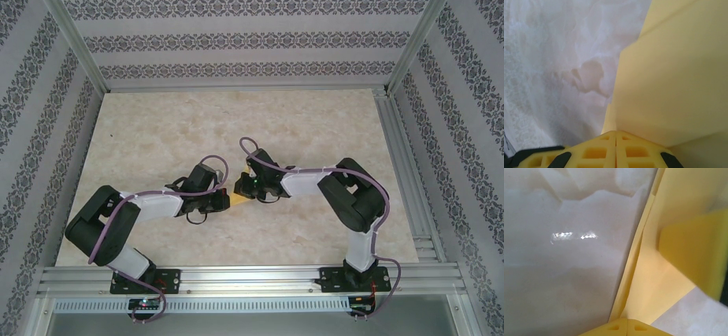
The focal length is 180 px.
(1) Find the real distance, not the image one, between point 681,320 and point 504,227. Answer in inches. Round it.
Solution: 4 in
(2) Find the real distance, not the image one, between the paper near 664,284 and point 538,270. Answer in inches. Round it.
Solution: 3 in
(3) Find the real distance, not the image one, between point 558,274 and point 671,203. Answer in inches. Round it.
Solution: 3 in
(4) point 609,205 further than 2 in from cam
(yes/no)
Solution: Yes
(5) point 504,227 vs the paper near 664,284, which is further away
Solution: The paper near 664,284
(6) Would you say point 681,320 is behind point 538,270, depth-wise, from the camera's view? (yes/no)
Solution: Yes
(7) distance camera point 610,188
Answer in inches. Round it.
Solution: 3 in
